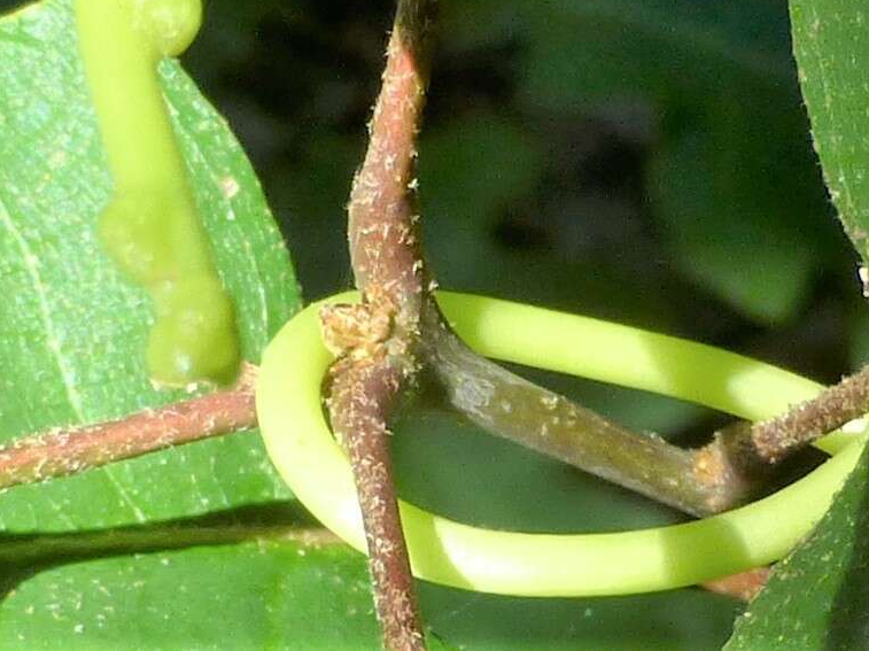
How far away does the woody brown stem at pixel 583,434 sit from the point where this was shot (cm)?

6.9

